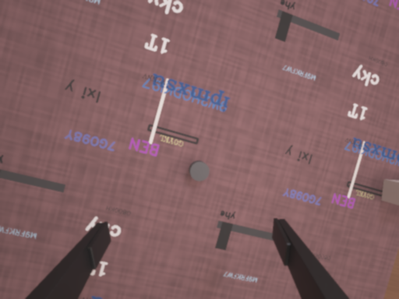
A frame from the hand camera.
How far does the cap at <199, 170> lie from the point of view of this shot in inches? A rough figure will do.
8 inches
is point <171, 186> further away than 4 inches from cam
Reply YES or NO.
YES
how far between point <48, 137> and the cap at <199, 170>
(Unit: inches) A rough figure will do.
6 inches
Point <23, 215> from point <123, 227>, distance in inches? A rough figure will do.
4 inches
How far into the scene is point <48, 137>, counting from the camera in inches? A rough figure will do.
8 inches
